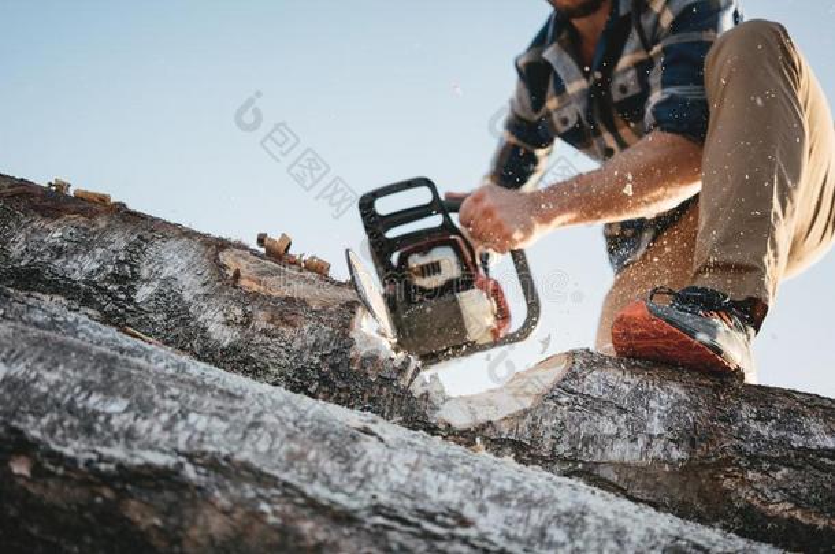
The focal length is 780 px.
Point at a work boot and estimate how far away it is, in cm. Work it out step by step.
Pixel: (689, 330)
Edge pixels: (612, 324), (753, 337)
Span in the image = sqrt((753 - 612)**2 + (337 - 324)**2) = 142 px
Actual span ~ 24.0 cm
Distance = focal length * actual span / span in the image = 780 * 24.0 / 142 = 131.8 cm
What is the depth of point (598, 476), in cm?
123.9
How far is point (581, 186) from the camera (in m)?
1.68
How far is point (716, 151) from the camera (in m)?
1.50
